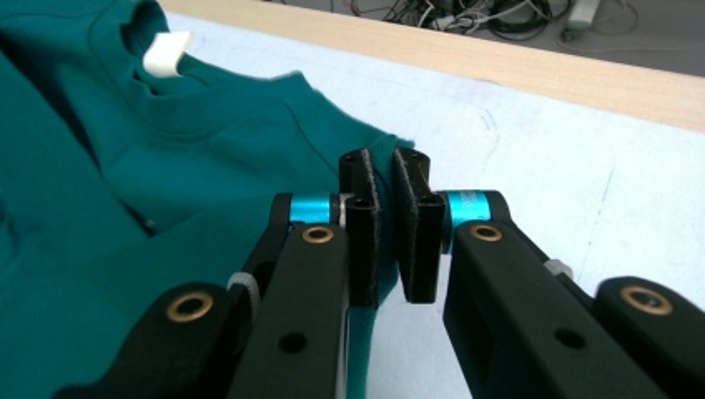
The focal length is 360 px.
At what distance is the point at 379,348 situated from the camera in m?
0.192

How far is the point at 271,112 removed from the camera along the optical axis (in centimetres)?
20.6

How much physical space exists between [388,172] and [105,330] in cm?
15.7

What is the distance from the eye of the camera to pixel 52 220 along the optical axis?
201mm

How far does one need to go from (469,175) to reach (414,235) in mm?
169

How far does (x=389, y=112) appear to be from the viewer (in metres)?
0.289

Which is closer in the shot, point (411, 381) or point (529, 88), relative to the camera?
point (411, 381)

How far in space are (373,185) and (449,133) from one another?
18.6cm

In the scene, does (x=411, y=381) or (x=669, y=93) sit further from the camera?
(x=669, y=93)

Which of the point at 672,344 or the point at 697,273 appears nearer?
the point at 672,344

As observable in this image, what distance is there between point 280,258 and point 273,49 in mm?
353

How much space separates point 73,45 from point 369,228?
0.253 meters

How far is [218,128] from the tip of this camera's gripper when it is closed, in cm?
13.5

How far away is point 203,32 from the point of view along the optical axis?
41.9cm

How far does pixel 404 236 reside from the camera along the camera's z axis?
3.71 inches

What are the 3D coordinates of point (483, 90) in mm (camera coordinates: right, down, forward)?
(103, -85, 284)

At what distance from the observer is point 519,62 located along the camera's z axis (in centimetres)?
31.8

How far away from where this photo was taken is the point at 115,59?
0.225 meters

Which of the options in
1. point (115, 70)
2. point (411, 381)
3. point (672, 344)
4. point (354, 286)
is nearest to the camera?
point (672, 344)

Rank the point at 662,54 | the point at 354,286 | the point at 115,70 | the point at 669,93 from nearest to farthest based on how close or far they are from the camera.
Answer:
1. the point at 354,286
2. the point at 115,70
3. the point at 669,93
4. the point at 662,54

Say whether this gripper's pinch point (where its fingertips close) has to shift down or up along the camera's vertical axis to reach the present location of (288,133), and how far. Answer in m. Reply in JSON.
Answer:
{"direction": "up", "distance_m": 0.043}

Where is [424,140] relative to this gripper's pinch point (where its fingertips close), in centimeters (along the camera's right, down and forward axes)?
(4.5, -5.0, 15.4)

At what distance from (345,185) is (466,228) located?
0.138 feet

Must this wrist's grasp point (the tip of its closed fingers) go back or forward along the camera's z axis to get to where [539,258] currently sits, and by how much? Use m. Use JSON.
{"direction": "back", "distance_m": 0.039}

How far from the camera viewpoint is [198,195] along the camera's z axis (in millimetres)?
195

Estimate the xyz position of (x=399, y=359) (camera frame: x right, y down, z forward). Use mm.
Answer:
(25, 84, 188)

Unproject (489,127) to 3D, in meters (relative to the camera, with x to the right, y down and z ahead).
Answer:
(0.100, -0.052, 0.262)
